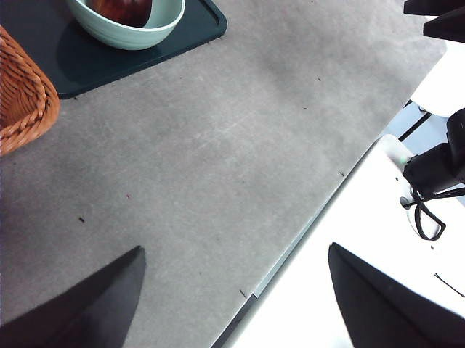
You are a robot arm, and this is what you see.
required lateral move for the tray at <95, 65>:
Left.
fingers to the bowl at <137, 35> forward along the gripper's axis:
24.5 centimetres.
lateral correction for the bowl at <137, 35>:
Left.
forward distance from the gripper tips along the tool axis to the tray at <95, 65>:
25.5 centimetres.
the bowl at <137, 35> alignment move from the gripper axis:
Left 9.9 centimetres / up 8.5 centimetres.
